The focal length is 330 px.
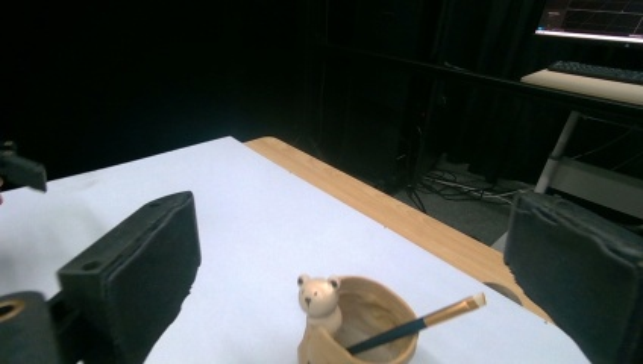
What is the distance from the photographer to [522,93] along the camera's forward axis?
92.9 centimetres

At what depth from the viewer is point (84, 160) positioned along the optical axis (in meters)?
0.975

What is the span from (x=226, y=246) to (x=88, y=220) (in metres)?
0.192

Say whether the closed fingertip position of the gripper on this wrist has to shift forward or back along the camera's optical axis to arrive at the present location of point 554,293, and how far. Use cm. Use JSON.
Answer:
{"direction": "back", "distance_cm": 3.9}

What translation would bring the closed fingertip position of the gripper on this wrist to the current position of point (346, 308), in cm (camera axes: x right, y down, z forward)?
(1.3, 10.0, 16.5)

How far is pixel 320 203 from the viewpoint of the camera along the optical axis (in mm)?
494

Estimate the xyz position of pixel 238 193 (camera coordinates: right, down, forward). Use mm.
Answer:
(-126, 18, 506)

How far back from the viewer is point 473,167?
2.008m

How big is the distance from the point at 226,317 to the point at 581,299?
12.04 inches

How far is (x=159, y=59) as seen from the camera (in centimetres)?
104.6

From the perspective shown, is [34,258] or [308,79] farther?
[308,79]

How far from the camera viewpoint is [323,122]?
1.642 meters

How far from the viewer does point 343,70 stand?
4.905 feet

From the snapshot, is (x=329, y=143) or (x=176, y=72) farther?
(x=329, y=143)

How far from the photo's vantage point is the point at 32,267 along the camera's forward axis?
0.353m

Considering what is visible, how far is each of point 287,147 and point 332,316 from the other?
511 millimetres

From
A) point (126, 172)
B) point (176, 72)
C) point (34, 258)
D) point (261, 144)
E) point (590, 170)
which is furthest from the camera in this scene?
point (590, 170)

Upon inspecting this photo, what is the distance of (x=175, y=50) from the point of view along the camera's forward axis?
1074mm

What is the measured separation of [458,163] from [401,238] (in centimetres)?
185.4

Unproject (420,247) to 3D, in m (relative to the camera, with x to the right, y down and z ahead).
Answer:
(0.127, 0.085, 0.420)

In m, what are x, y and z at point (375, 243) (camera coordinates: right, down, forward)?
(0.070, 0.079, 0.423)

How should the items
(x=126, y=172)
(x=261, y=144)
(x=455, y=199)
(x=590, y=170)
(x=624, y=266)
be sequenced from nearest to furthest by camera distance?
(x=624, y=266) < (x=126, y=172) < (x=261, y=144) < (x=590, y=170) < (x=455, y=199)

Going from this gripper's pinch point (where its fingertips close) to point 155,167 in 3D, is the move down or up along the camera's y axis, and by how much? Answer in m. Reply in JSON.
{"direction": "up", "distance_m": 0.031}

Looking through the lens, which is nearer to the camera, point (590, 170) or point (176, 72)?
point (176, 72)

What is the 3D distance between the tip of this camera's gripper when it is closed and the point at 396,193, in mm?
1733

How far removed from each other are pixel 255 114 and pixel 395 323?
51.77 inches

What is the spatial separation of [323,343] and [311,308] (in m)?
0.025
